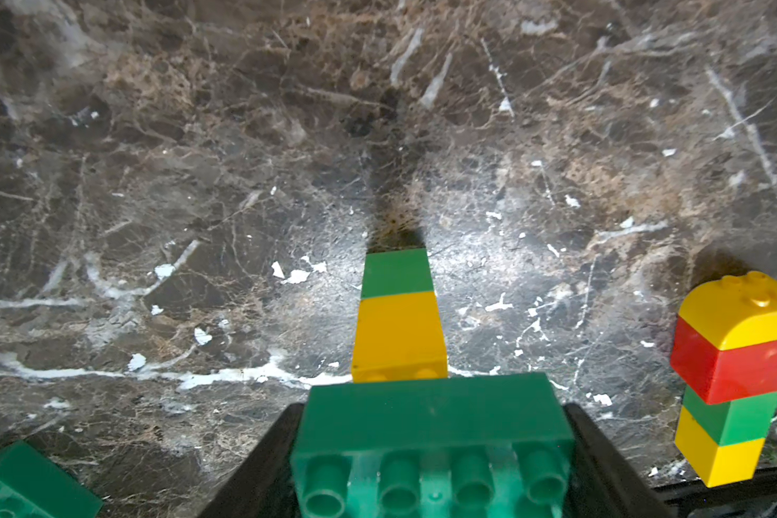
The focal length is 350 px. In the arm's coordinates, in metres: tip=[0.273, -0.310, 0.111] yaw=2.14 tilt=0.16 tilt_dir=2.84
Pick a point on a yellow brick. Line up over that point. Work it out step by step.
Yellow brick: pixel (401, 341)
Where the gripper would land: (430, 424)
Gap right in the picture ≈ -0.006 m
Gap up in the picture ≈ 0.002 m
Picture right, in the arm's axes = (cos(yaw), sin(yaw)) = (cos(2.14), sin(2.14)) = (-0.539, 0.842)
Picture up, in the arm's axes = (-sin(yaw), cos(yaw)) = (-0.842, -0.539)
Move = gap right * picture right + gap up * picture up = -0.006 * (-0.539, 0.842) + 0.002 * (-0.842, -0.539) = (0.002, -0.006) m
New position = tip + move = (0.273, -0.310) + (0.002, -0.006) = (0.275, -0.316) m
Distance to move = sqrt(0.002^2 + (-0.006)^2) = 0.006 m
Lined up before moving (within 0.02 m)? 0.006 < 0.02, so yes
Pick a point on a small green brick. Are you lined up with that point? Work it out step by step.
Small green brick: pixel (735, 422)
Where the gripper would land: (430, 424)
Gap right in the picture ≈ 0.197 m
Gap up in the picture ≈ -0.102 m
Picture right, in the arm's axes = (cos(yaw), sin(yaw)) = (cos(2.14), sin(2.14)) = (-0.539, 0.842)
Picture up, in the arm's axes = (-sin(yaw), cos(yaw)) = (-0.842, -0.539)
Move = gap right * picture right + gap up * picture up = 0.197 * (-0.539, 0.842) + (-0.102) * (-0.842, -0.539) = (-0.020, 0.221) m
New position = tip + move = (0.273, -0.310) + (-0.020, 0.221) = (0.253, -0.089) m
Distance to move = sqrt((-0.020)^2 + 0.221^2) = 0.222 m
Lined up (within 0.02 m)? 0.222 >= 0.02, so no
